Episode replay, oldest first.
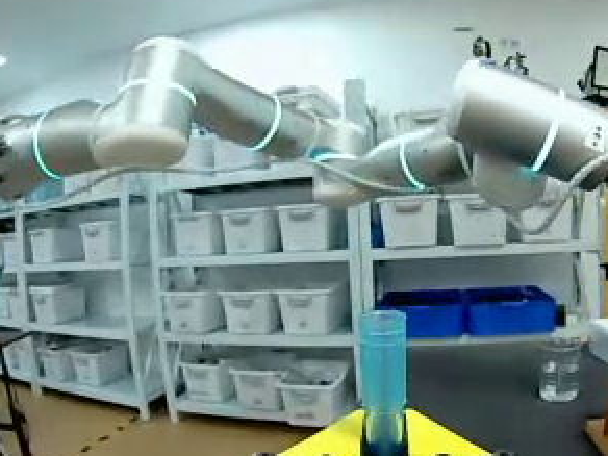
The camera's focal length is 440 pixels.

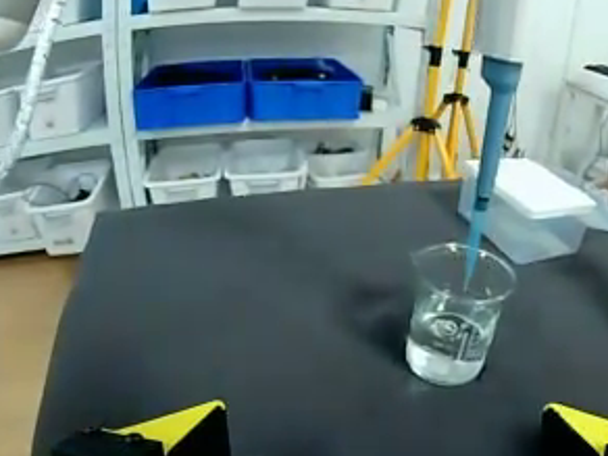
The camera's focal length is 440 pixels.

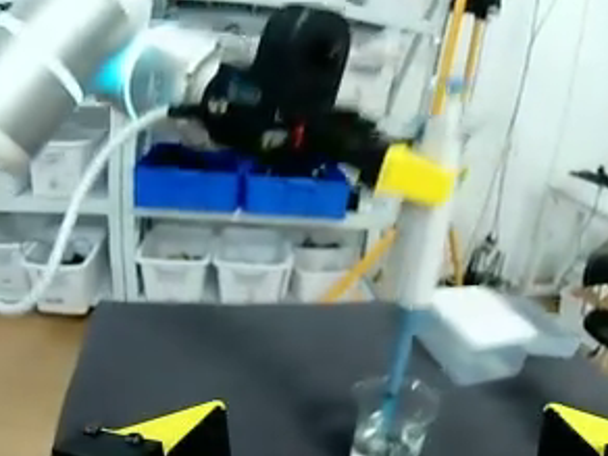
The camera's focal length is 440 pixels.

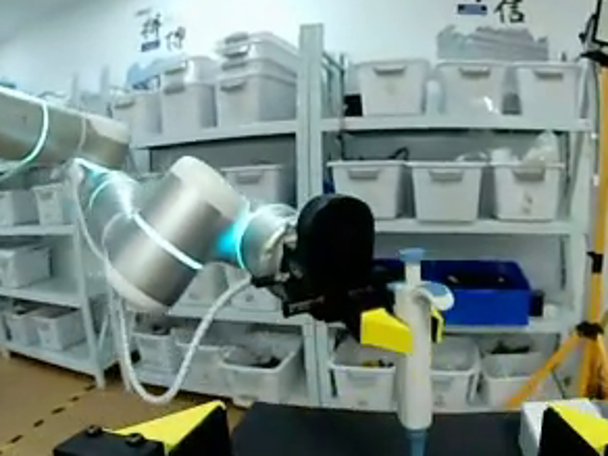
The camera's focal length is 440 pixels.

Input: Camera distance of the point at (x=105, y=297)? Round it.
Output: approx. 2.6 m
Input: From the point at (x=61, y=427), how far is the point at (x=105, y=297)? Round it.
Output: approx. 0.9 m
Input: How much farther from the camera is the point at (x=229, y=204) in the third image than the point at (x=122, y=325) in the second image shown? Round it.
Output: 1.3 m
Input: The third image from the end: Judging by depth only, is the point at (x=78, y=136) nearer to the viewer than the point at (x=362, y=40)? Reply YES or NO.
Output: YES
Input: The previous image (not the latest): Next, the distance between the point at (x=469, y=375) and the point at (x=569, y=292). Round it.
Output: approx. 2.0 m
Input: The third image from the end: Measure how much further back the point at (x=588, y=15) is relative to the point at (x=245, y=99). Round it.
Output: approx. 0.6 m
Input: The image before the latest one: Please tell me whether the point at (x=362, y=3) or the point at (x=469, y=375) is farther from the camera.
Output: the point at (x=362, y=3)
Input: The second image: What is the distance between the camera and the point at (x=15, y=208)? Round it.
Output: approx. 1.6 m
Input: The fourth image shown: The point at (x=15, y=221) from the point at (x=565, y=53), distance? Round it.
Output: approx. 3.6 m
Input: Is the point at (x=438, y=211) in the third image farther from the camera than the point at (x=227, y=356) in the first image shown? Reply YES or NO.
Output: NO
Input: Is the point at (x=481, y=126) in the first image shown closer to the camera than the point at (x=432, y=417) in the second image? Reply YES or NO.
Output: NO
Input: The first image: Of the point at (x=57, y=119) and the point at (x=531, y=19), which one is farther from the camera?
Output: the point at (x=531, y=19)
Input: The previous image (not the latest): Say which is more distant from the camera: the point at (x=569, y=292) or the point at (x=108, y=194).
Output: the point at (x=569, y=292)
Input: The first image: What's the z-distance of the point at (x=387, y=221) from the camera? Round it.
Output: approx. 2.0 m
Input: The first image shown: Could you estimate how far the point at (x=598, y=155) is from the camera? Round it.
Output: approx. 0.4 m
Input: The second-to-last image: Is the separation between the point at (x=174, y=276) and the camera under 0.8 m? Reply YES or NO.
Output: NO
